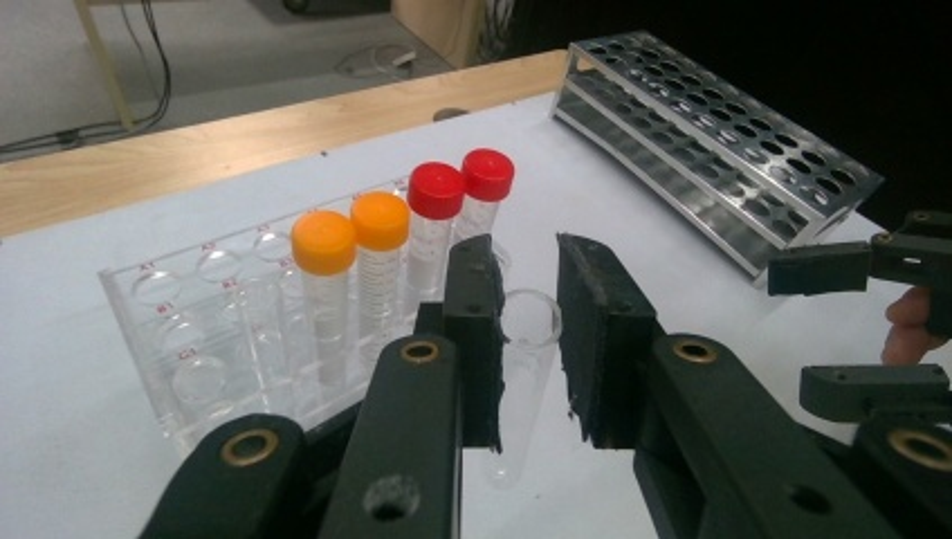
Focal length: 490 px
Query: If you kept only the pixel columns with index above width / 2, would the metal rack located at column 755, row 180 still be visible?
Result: yes
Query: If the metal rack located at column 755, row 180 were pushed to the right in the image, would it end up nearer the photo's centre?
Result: no
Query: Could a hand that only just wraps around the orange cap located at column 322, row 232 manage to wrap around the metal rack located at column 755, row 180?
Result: no
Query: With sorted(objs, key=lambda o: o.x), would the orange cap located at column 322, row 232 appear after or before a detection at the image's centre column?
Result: before
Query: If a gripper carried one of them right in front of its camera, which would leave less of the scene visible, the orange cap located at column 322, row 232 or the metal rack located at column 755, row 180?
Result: the metal rack
